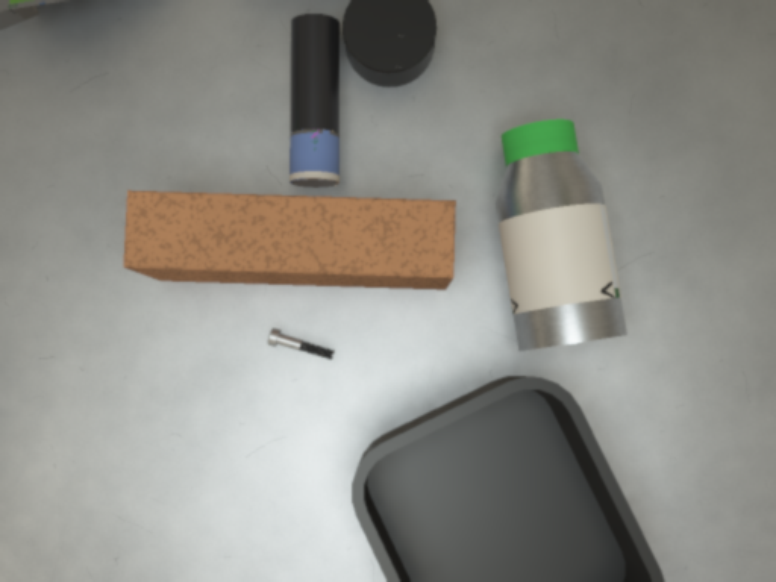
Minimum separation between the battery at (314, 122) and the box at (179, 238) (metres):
0.013 m
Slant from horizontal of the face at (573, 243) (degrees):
7 deg
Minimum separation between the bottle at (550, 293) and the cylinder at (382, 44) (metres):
0.045 m
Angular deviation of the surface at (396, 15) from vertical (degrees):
90 deg
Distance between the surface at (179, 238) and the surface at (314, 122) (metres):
0.080 m
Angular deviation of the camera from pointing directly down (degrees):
5 deg
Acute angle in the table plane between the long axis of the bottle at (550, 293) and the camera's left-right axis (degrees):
81 deg
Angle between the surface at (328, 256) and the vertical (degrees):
90 deg
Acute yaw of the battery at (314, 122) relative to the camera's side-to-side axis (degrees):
90 deg
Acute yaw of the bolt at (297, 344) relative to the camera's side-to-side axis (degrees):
17 deg
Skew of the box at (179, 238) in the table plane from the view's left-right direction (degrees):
2 deg
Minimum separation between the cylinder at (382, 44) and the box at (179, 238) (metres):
0.059 m
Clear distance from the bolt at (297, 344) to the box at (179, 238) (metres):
0.018 m
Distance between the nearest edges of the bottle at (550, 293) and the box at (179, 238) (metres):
0.019 m
